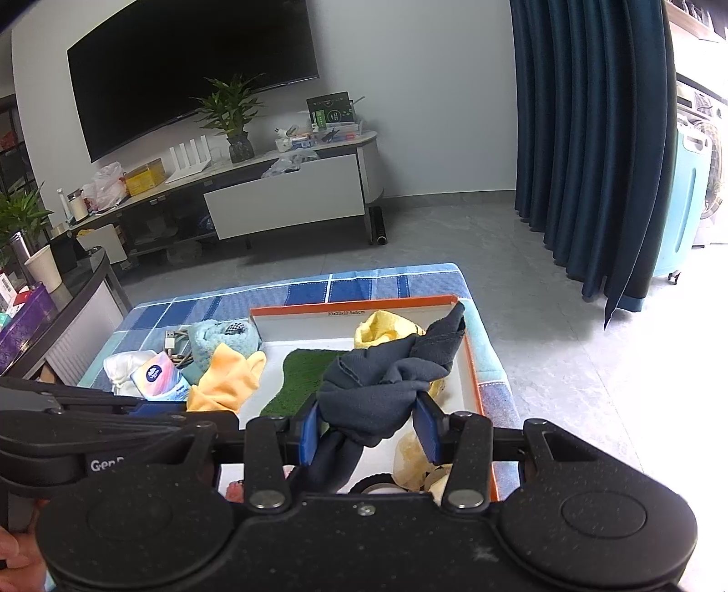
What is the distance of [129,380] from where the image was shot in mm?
328

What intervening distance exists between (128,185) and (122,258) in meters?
0.383

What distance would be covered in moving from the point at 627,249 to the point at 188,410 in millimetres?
986

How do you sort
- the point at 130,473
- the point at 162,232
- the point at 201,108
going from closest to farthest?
the point at 130,473
the point at 201,108
the point at 162,232

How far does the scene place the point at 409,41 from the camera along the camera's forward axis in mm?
1131

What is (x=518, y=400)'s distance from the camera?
2.383 ft

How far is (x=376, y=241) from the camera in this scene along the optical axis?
141.7 cm

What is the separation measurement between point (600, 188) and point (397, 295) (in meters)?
0.846

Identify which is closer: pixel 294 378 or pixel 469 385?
pixel 469 385

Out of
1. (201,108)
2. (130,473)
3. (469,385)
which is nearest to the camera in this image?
(130,473)

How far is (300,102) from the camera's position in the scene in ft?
4.302

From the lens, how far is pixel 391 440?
27.5 centimetres

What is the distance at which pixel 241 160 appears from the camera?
50.41 inches

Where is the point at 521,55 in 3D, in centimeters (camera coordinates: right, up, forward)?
(64.7, 109.8, 97.7)

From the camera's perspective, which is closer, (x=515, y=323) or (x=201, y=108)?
(x=515, y=323)

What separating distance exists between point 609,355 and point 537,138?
35.04 inches

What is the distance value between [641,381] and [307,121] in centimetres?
161.7

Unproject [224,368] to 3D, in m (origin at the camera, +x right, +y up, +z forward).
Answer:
(-0.086, -0.029, 0.193)

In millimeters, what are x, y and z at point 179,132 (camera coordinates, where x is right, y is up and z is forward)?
(-940, 944, 1337)

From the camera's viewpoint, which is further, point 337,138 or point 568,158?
point 337,138

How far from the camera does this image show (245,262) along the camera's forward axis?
58.13 inches

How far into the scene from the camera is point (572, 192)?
3.073ft

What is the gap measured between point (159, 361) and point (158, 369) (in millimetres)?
10
